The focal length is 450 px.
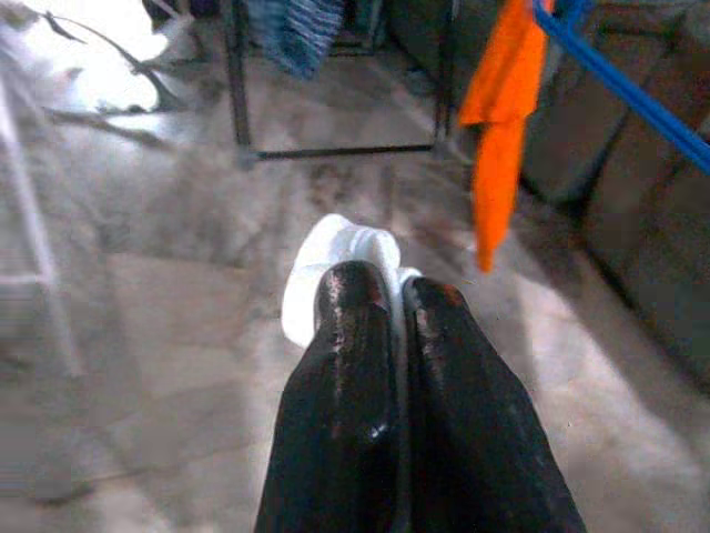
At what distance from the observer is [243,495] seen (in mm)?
629

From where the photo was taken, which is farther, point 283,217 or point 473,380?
point 283,217

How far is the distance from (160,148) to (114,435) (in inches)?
29.00

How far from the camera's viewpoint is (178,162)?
110.5 centimetres

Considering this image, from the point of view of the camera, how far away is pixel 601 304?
0.93 m

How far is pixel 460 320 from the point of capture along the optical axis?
0.240ft

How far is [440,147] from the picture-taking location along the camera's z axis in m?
1.20

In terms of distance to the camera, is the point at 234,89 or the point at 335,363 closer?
the point at 335,363

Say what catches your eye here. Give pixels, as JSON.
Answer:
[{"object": "white cloth", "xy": [323, 268]}]

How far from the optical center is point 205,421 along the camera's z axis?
0.70m

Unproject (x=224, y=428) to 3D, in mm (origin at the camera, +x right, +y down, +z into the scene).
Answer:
(-208, 254, 697)

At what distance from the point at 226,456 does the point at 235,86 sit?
2.520 ft

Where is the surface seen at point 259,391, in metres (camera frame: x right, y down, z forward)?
(-0.164, 0.210, 0.744)

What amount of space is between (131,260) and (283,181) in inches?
15.46

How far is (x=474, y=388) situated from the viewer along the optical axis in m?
0.06

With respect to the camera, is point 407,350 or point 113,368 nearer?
point 407,350

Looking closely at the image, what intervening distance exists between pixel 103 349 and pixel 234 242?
314 millimetres

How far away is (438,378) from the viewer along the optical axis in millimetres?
63
